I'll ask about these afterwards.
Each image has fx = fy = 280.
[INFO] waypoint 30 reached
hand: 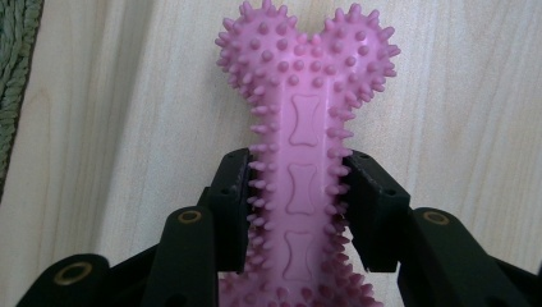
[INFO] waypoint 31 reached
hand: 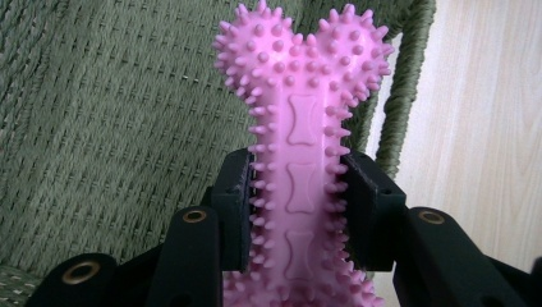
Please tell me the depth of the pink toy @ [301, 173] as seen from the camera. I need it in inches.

2.8 in

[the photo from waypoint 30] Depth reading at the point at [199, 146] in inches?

4.4 in

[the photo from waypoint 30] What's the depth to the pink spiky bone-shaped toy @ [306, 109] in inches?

2.9 in

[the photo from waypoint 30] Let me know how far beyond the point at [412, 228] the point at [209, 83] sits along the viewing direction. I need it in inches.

1.8 in

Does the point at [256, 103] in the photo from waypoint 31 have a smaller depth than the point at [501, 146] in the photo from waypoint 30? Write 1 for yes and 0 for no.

1

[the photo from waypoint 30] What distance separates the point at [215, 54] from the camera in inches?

4.4 in

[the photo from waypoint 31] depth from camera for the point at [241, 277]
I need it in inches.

3.0 in

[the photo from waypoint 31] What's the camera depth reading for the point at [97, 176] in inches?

8.8 in

